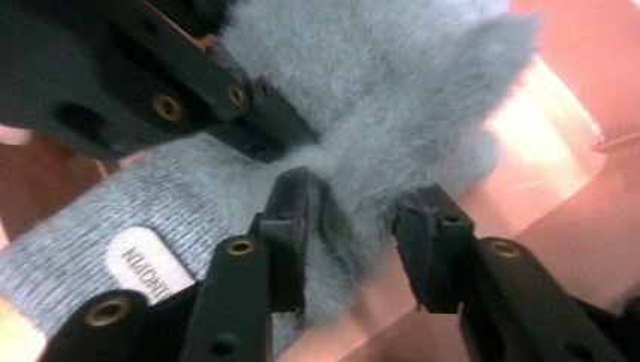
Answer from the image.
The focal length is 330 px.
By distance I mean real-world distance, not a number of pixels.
line length the spot at pixel (495, 196) to the spot at pixel (538, 168): 3 cm.
line length the spot at pixel (480, 71) to the spot at pixel (411, 214): 4 cm.
line length the spot at pixel (193, 109) to the spot at pixel (400, 110): 6 cm.
distance from camera to the spot at pixel (538, 168): 17 cm.
far object the spot at pixel (337, 257) vs the spot at pixel (495, 196): The spot at pixel (495, 196).
camera-to-spot at pixel (480, 71) distance: 9 cm.
range to the spot at pixel (193, 109): 8 cm.
the spot at pixel (411, 214) distance from viewpoint: 8 cm.
